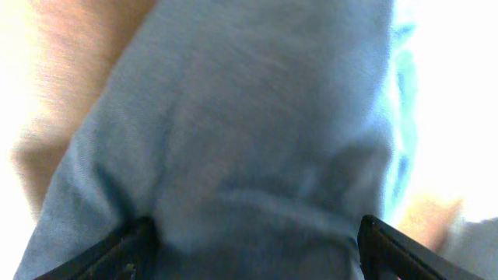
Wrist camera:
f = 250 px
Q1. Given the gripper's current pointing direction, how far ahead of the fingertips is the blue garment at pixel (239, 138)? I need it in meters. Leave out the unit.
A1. 0.026

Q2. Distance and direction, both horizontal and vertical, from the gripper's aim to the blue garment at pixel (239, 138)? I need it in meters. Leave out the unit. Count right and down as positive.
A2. [-0.004, -0.025]

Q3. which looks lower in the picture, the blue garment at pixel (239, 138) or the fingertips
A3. the fingertips

